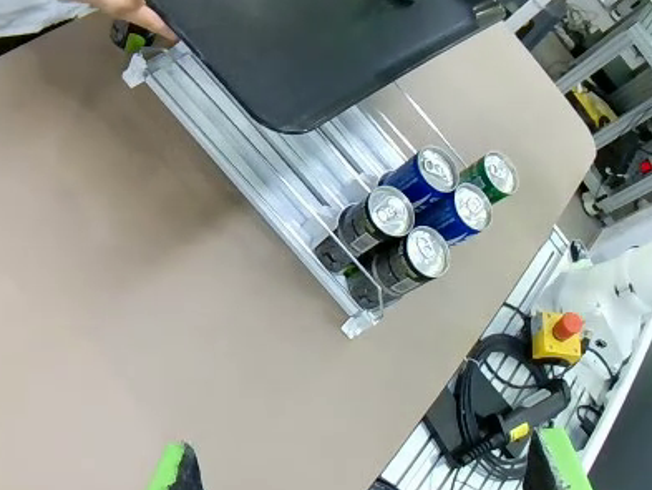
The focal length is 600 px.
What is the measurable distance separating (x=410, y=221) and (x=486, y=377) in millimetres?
436

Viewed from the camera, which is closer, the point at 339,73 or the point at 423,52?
the point at 339,73

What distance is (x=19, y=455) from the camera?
0.439 metres

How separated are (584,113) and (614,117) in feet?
0.603

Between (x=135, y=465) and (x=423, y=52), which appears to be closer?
(x=135, y=465)

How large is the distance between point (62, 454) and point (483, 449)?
0.583m

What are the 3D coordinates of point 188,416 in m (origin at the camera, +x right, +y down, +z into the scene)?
(-0.126, 0.156, 0.525)

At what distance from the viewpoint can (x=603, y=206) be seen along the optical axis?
255.6 centimetres

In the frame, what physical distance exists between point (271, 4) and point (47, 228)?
11.47 inches

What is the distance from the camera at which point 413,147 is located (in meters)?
0.793

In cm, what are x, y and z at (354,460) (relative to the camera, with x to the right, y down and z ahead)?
(2.9, 22.1, 58.9)

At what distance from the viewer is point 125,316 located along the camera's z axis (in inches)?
20.88

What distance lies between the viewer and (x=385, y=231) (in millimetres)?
548

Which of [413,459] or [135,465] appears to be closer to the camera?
[135,465]

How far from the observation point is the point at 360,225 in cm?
56.3

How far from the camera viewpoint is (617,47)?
205.5cm

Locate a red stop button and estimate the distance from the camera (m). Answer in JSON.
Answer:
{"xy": [566, 326], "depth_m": 0.907}

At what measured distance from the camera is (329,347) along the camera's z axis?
0.622 metres
